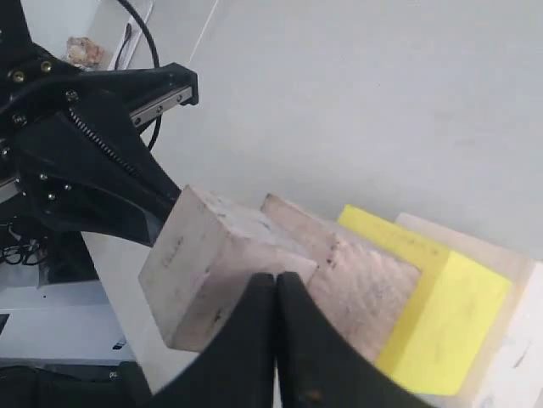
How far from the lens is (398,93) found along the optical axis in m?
0.39

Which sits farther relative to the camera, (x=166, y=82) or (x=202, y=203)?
(x=166, y=82)

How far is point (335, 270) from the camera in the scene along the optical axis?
0.14m

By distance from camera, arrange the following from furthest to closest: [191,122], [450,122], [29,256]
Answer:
1. [29,256]
2. [191,122]
3. [450,122]

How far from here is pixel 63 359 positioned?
3.902 ft

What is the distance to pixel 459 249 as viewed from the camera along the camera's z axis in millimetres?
218

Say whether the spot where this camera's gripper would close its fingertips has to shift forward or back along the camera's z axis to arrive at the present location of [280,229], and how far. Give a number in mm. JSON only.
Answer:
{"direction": "forward", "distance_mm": 28}

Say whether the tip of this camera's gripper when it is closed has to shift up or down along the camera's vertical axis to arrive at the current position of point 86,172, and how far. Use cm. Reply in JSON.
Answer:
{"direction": "up", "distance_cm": 4.0}

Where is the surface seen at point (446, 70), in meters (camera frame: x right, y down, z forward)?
(0.149, -0.097, 0.356)

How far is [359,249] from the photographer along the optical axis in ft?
0.46

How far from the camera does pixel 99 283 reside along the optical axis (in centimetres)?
127.2

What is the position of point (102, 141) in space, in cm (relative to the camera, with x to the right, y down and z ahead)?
(-7.9, -2.1, 19.7)

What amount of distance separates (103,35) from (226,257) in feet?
5.00

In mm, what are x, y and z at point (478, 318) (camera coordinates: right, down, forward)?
(89, 57, 182)

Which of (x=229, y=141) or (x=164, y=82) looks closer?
(x=164, y=82)

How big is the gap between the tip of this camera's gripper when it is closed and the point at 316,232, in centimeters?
3.2

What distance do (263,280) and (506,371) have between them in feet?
0.51

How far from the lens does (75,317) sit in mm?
1206

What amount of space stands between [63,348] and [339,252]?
4.213 feet

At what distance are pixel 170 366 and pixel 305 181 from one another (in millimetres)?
273

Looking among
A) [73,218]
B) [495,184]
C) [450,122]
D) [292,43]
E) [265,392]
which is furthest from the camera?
[292,43]

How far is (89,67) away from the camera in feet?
4.40

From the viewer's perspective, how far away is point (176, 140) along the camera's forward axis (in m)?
0.71

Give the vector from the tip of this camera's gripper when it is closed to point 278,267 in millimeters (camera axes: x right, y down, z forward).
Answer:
(1, -9, 7)

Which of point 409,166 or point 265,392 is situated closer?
point 265,392

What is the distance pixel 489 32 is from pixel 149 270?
0.33 m

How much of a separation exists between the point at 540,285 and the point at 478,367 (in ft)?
0.16
